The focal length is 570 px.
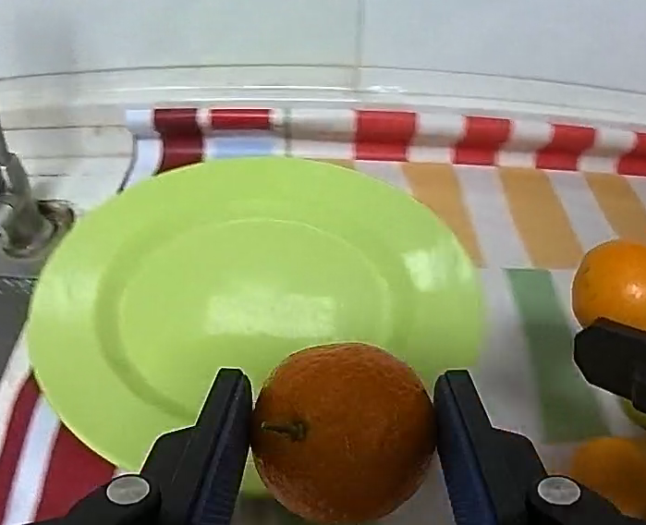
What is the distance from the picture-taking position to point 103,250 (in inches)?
11.42

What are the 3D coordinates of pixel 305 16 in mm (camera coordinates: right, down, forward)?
(-12, -160, 345)

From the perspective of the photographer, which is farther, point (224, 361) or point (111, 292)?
point (111, 292)

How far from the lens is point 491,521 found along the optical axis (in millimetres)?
76

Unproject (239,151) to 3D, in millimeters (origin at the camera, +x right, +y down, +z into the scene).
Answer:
(-58, -77, 385)

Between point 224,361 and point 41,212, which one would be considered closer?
point 224,361

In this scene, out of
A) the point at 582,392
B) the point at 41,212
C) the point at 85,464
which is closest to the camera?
the point at 85,464

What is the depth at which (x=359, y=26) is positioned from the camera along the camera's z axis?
34.9 cm

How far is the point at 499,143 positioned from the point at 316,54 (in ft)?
0.462

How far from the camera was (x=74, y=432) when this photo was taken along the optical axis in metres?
0.203

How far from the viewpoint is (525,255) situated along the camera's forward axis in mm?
320

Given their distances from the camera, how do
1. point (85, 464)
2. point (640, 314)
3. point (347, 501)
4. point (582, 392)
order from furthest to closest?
point (582, 392) → point (85, 464) → point (640, 314) → point (347, 501)

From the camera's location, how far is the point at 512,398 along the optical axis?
0.244 meters

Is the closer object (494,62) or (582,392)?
(582,392)

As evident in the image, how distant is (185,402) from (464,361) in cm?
12.2

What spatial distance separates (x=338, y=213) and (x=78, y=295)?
0.151m

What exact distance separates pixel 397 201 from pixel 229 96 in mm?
138

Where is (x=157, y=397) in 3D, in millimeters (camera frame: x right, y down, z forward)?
(-71, 58, 233)

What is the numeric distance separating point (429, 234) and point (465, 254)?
0.025 m

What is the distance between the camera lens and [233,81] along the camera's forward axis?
1.231ft

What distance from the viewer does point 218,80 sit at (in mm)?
375

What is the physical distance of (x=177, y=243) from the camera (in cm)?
30.7

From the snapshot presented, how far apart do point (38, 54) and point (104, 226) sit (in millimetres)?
164
